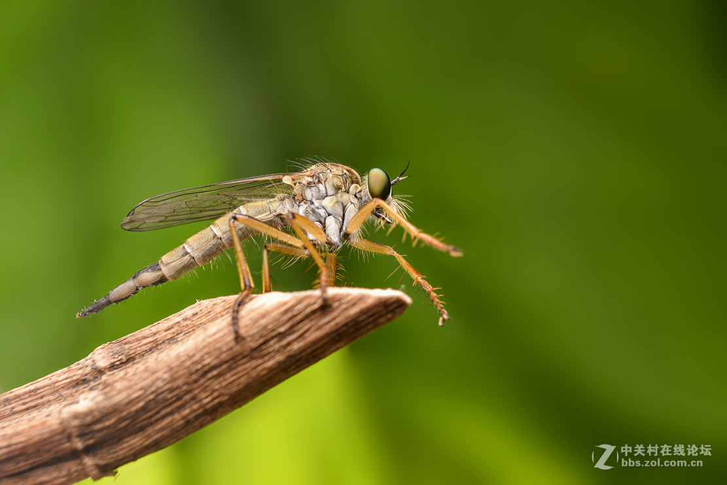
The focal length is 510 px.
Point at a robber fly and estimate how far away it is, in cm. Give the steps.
Position in the image: (273, 210)
Edge pixels: (78, 315), (456, 248)
Size in the image = sqrt((456 - 78)**2 + (315 - 248)**2) = 384 px
Physical size ~ 2.0 cm
Depth = focal length * physical size / size in the image = 510 * 2.0 / 384 = 2.7 cm
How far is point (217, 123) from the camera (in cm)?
3.3
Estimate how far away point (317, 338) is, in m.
0.015
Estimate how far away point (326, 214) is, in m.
0.026
